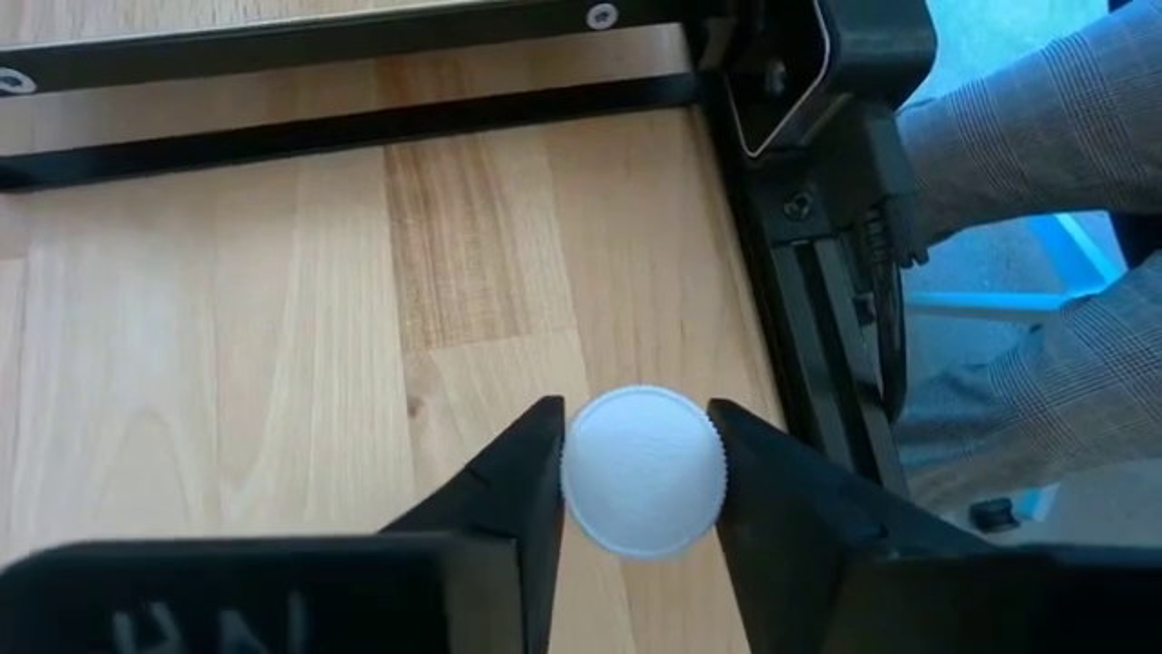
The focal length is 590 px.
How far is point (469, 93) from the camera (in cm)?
17.3
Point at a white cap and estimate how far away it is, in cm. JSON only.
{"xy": [643, 460], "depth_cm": 8.9}
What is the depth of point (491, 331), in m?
0.156
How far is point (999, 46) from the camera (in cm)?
116.2
